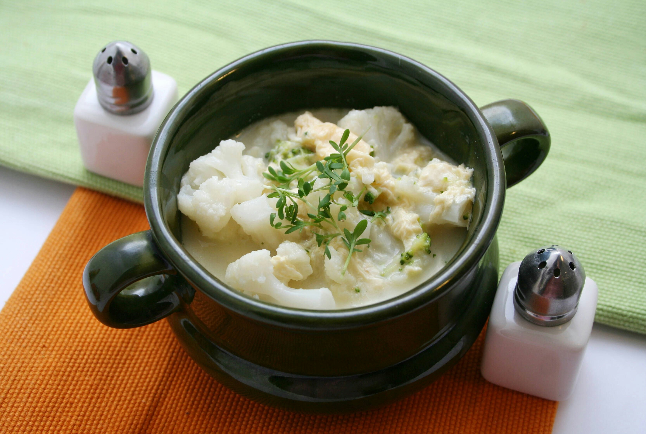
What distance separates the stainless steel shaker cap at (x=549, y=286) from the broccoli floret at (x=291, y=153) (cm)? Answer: 10.3 centimeters
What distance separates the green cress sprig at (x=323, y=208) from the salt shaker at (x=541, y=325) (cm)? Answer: 8.7 centimeters
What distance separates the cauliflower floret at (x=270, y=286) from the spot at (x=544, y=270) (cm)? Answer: 9.3 centimeters
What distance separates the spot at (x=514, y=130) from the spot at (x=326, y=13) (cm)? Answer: 16.2 centimeters
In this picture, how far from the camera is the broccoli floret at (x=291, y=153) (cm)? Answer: 36.4 centimeters
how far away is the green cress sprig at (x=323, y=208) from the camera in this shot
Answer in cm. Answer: 33.4 centimeters
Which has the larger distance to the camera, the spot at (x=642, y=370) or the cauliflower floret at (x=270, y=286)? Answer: the spot at (x=642, y=370)
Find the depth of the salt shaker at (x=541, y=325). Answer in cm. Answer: 34.6 centimeters
